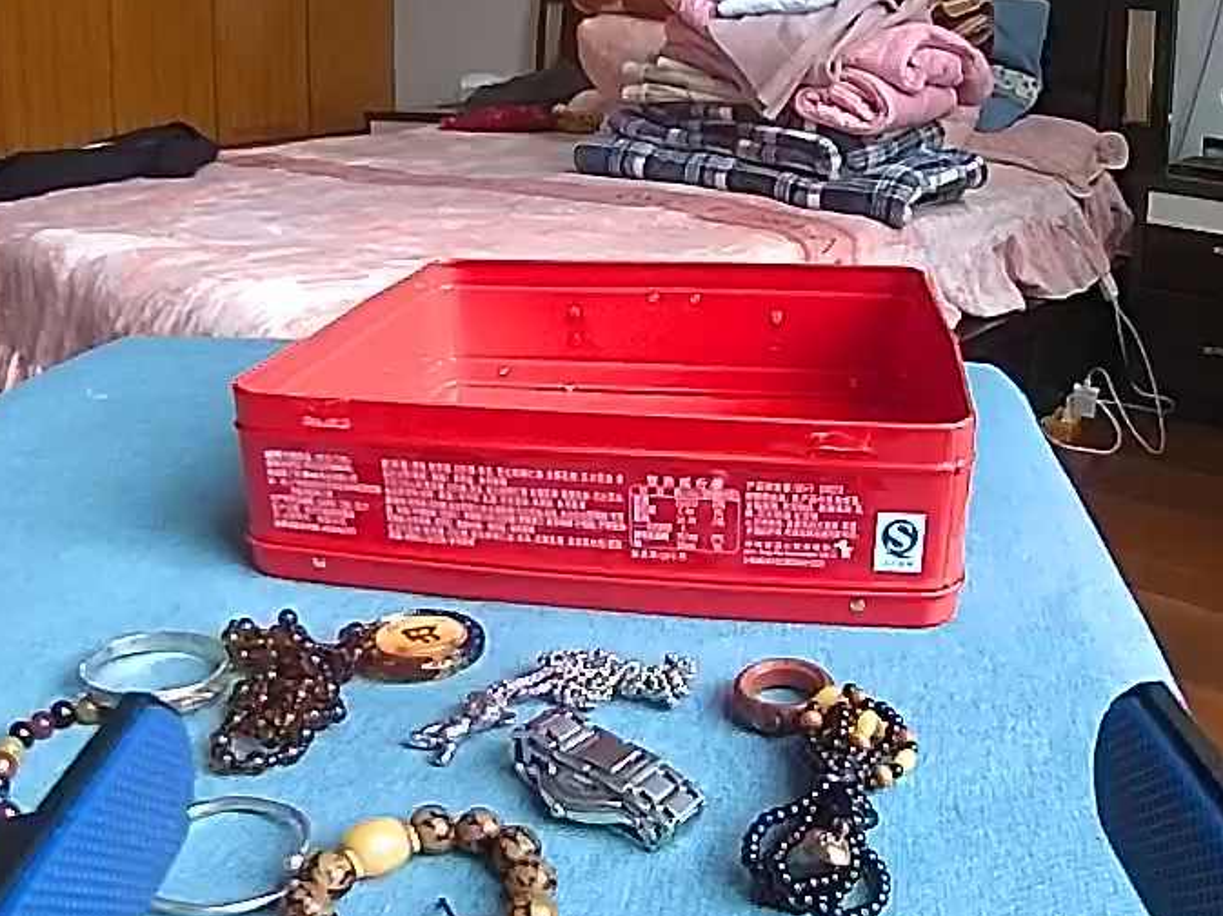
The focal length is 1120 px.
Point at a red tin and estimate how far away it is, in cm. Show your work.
Position in the image: (611, 440)
Endpoints: (235, 413), (976, 451)
Size in the image = sqrt((976 - 235)^2 + (451 - 413)^2) = 742 px
Real size ≈ 24.0 cm
Depth = focal length * real size / size in the image = 1120 * 24.0 / 742 = 36.2 cm
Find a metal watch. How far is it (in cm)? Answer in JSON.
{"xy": [611, 776], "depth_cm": 25.3}
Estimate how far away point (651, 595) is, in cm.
35.2
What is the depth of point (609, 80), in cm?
217.6
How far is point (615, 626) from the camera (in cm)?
34.9
